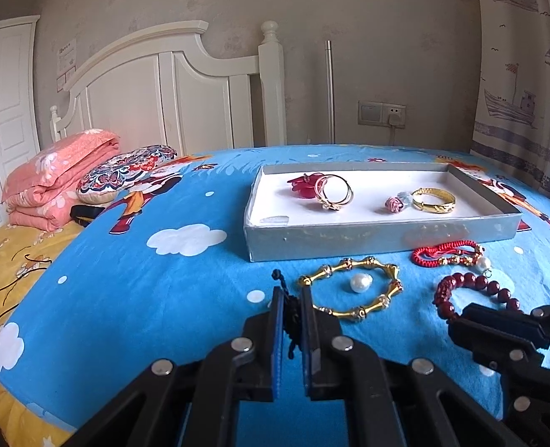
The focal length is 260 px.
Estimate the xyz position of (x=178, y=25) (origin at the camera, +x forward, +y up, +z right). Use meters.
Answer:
(0.745, 0.779, -0.397)

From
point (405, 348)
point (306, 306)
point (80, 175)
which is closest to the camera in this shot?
point (306, 306)

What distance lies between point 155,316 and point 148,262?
0.251 feet

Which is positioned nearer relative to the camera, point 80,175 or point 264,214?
point 264,214

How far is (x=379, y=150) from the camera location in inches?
21.39

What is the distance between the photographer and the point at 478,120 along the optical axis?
0.537m

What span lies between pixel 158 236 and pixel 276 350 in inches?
9.02

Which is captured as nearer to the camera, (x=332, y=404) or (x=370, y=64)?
(x=332, y=404)

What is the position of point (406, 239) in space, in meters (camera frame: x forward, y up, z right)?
(0.199, -0.013, 0.111)

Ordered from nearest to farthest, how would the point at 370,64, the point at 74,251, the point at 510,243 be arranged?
the point at 510,243 < the point at 74,251 < the point at 370,64

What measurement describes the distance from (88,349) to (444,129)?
1.089 m

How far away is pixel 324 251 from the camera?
20.6 centimetres

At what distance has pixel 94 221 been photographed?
323 millimetres

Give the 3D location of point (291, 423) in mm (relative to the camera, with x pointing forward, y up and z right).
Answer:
(96, -95, 6)

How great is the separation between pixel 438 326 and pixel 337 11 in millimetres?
995

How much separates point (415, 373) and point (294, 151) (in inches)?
20.46

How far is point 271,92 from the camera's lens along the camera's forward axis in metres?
0.820

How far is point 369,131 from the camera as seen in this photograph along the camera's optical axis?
86.0cm

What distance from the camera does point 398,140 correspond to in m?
0.844

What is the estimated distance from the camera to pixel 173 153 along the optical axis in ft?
2.665

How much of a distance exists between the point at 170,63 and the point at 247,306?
1.078m

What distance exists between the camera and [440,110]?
2.433ft
